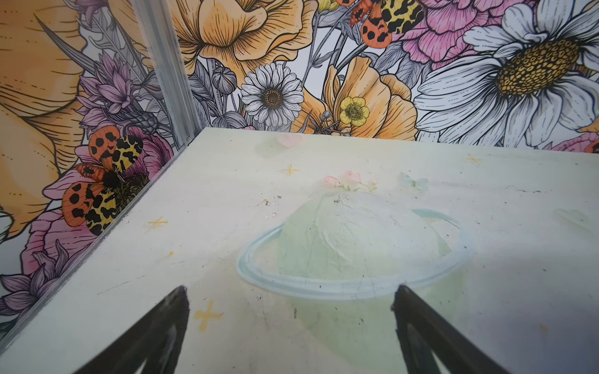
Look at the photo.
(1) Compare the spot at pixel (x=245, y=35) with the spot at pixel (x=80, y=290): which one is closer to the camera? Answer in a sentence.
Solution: I'd say the spot at pixel (x=80, y=290).
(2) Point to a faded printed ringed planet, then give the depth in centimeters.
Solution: (x=353, y=246), 24.2cm
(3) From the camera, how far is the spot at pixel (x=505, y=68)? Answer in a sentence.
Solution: The depth is 35.2cm.
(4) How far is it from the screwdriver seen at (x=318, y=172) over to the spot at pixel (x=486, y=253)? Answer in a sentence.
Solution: I can't answer that: there isn't a screwdriver in the photo.
